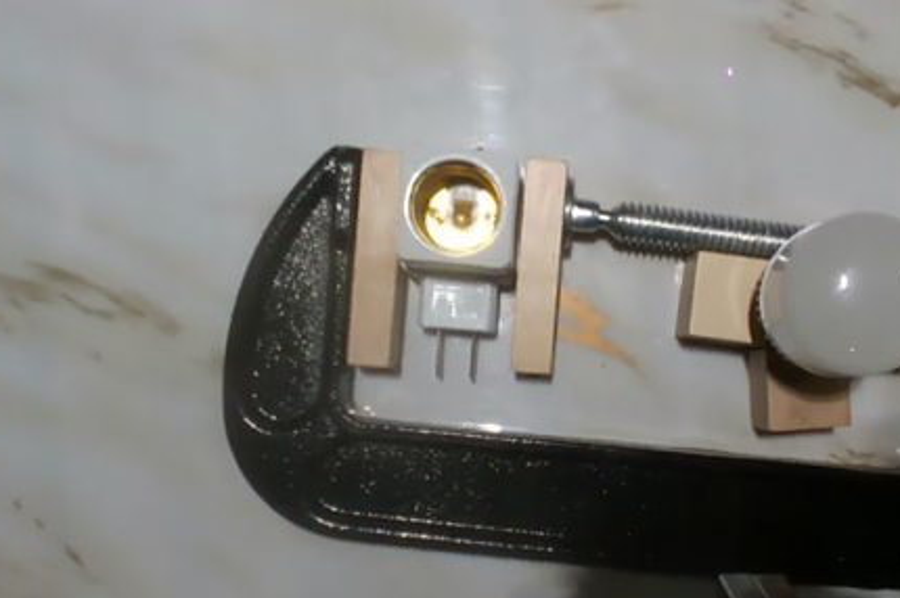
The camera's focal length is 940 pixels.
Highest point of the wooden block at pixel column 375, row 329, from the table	1.0 inches
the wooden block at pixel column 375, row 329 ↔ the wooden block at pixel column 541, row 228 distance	2.7 inches
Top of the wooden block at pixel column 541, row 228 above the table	1.0 inches
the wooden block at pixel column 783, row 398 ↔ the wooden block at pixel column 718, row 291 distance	1.8 inches
